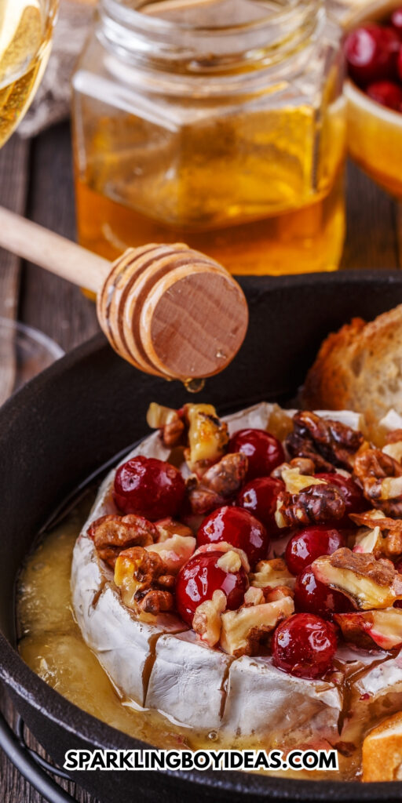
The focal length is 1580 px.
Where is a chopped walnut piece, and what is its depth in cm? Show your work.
Position in the image: (323, 441)
Opposite edges: (291, 432), (356, 452)
Apparent span = sqrt((356 - 291)^2 + (452 - 432)^2) = 68 px
Actual span ≈ 1.9 cm
Depth = focal length * actual span / apparent span = 1580 * 1.9 / 68 = 44.1 cm
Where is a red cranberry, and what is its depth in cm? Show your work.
Position in the image: (207, 583)
Opposite edges: (176, 592), (246, 574)
Apparent span = sqrt((246 - 176)^2 + (592 - 574)^2) = 72 px
Actual span ≈ 1.8 cm
Depth = focal length * actual span / apparent span = 1580 * 1.8 / 72 = 39.5 cm
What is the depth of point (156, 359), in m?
0.43
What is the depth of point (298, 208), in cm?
55.2
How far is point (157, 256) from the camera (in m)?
0.43
